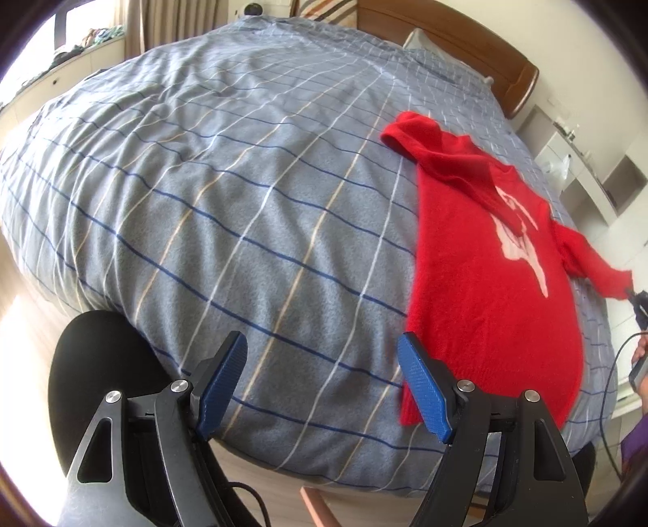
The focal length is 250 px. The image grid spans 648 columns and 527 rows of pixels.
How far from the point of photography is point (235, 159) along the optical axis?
202 mm

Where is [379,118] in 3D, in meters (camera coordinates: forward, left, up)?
(0.328, -0.090, 0.232)

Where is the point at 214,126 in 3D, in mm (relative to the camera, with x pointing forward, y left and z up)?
(226, 118, 158)

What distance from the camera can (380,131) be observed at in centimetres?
29.9

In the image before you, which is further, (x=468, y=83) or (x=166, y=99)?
(x=468, y=83)

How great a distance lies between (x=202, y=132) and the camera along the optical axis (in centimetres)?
21.8

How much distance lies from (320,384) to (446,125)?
54.4cm

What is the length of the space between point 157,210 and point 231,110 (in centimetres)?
18.0

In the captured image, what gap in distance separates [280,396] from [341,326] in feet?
0.206

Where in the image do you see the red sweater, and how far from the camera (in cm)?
[485, 284], 19.0 cm

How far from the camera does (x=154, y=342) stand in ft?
0.439

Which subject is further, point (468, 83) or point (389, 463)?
point (468, 83)

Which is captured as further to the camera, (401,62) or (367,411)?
(401,62)

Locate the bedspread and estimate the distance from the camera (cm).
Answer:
(203,183), 17.7 cm

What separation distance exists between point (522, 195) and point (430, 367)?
47.1 centimetres

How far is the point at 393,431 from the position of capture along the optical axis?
0.512 ft

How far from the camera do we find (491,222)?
0.247m

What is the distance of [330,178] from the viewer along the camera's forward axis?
21.6 cm

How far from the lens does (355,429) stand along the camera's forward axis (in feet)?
0.506
